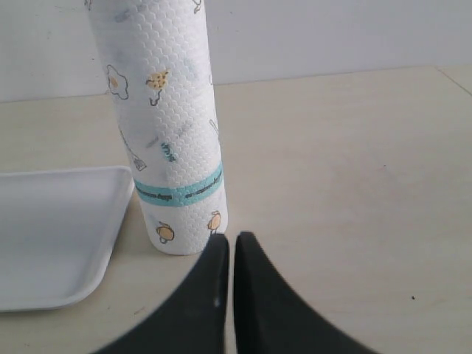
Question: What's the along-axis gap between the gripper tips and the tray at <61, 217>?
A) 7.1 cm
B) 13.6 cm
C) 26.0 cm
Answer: C) 26.0 cm

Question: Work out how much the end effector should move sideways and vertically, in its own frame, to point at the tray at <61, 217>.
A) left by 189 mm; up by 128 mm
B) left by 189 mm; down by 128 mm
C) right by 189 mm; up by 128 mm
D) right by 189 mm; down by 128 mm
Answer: B) left by 189 mm; down by 128 mm

